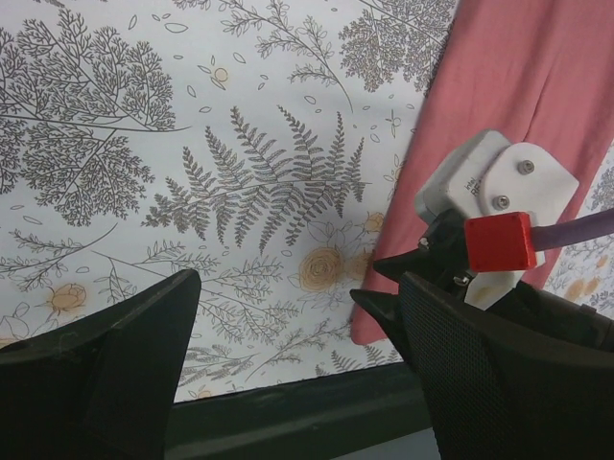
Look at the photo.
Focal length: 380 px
Tell me the distance between the camera and the point at (434, 322). [cm] Number only.
11.0
Need depth of the point at (200, 332) from the camera. [cm] Number only.
27.6
What's the camera's distance to the point at (280, 110), in cm? Number only.
23.5
Estimate, in the real 3D scene, the distance from the point at (280, 110) to the point at (200, 332). [cm] Number only.
16.6
